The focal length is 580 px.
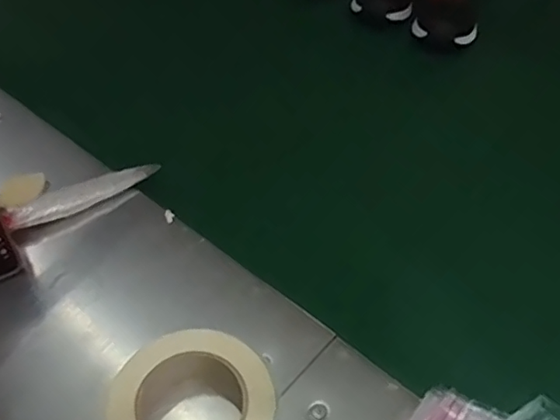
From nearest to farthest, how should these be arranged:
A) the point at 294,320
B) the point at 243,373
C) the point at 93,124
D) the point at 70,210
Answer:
1. the point at 243,373
2. the point at 294,320
3. the point at 70,210
4. the point at 93,124

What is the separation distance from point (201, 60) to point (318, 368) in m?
0.73

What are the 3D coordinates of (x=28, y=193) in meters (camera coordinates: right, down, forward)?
(-0.259, -0.017, 0.586)

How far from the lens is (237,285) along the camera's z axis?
536mm

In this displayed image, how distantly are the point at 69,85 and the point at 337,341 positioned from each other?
76.1 cm

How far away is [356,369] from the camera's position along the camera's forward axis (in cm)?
48.4

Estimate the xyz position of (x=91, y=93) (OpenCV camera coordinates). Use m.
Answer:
(-0.343, -0.211, 1.046)

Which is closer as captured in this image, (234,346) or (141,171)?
(234,346)

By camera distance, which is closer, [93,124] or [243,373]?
[243,373]

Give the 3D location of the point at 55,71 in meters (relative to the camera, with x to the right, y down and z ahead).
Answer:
(-0.401, -0.246, 1.027)

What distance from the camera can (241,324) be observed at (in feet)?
1.68

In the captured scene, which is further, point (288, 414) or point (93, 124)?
point (93, 124)

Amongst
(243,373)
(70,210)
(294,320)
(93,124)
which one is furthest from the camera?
(93,124)

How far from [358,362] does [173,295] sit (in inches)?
6.83

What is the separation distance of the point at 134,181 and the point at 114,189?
23 millimetres

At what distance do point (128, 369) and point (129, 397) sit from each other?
22 mm

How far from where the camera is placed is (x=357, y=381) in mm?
478

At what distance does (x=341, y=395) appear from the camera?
1.548ft

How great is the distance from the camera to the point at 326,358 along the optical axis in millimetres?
491

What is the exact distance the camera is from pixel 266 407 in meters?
0.41

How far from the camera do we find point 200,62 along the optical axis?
1.07m

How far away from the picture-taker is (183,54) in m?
1.06

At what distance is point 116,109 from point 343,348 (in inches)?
29.35
